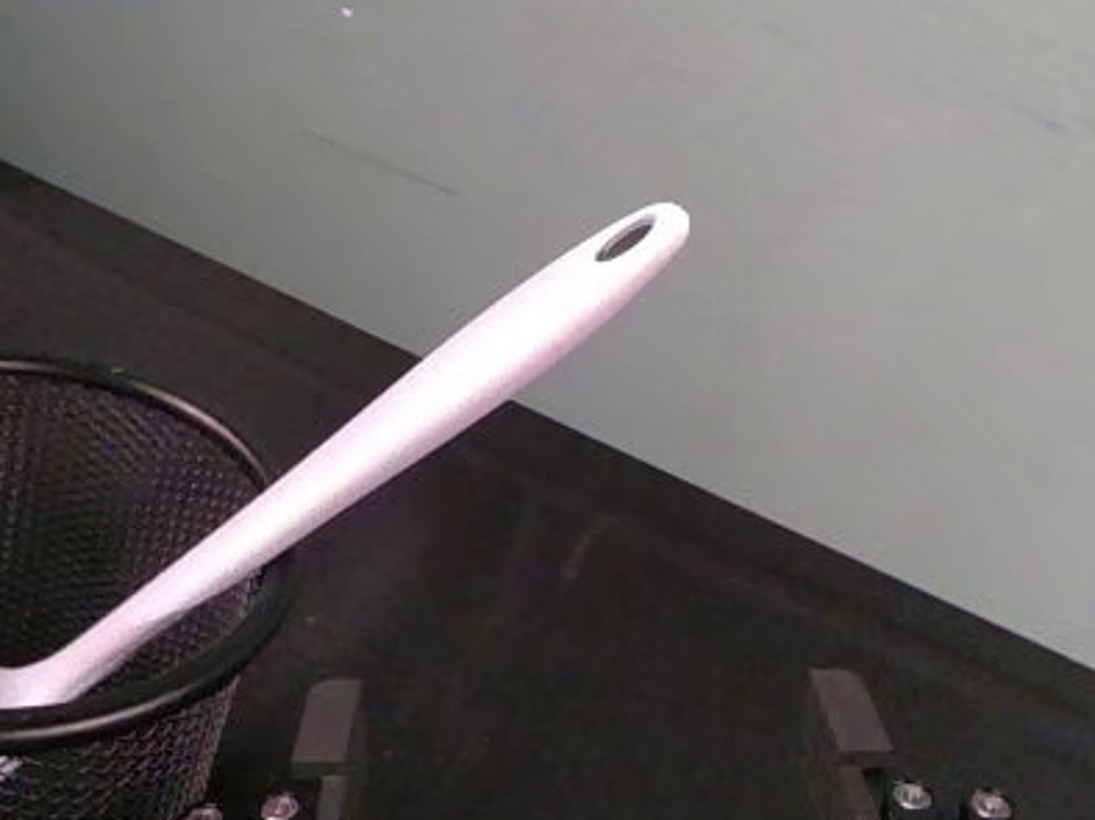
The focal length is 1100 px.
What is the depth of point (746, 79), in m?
0.677
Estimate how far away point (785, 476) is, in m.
0.767
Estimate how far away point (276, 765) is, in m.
0.271
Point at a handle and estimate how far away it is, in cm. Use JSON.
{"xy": [546, 318], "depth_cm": 16.6}
